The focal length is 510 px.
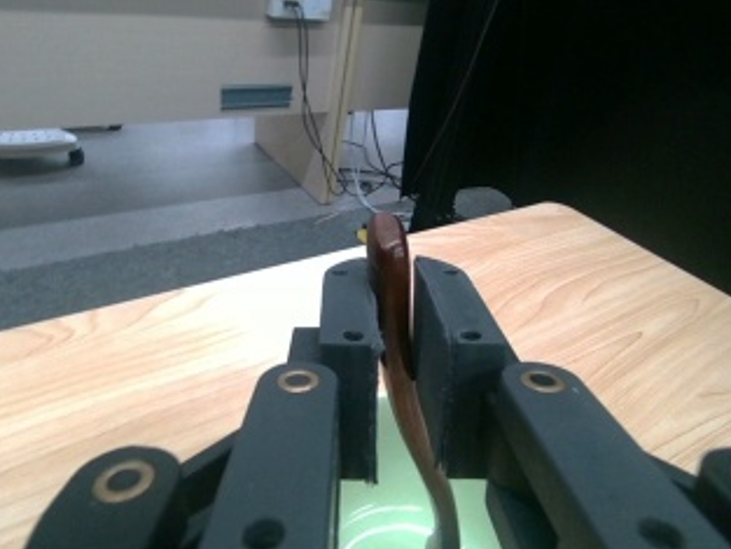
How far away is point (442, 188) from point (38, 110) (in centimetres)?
105.6

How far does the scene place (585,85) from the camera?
131.8 cm

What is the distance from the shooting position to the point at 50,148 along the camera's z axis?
157.4 centimetres

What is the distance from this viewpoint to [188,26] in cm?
118.8

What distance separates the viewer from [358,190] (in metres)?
1.829

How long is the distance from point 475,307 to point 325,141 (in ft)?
5.212

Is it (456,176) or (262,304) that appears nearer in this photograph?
(262,304)

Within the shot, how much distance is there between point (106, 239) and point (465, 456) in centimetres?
147.8

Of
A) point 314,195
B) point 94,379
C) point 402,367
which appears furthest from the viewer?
point 314,195

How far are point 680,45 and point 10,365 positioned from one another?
4.363 ft

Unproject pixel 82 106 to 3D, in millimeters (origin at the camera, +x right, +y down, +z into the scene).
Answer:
(-673, -400, 1164)

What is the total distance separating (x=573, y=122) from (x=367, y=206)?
692 millimetres

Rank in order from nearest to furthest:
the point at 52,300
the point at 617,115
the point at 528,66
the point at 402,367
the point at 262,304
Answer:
the point at 402,367, the point at 262,304, the point at 52,300, the point at 617,115, the point at 528,66

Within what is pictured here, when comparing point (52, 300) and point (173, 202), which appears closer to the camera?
point (52, 300)

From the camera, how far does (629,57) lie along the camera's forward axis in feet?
3.965

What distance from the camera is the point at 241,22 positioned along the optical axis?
49.34 inches

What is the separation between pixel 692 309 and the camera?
1.434 feet

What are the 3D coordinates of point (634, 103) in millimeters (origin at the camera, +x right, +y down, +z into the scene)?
(633, -404, 1223)

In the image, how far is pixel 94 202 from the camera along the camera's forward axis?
1505 mm

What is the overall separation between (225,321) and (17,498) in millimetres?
146

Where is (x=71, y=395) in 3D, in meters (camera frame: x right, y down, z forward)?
(-0.156, 0.065, 0.260)

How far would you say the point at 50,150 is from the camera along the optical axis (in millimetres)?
1577

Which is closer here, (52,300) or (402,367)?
(402,367)
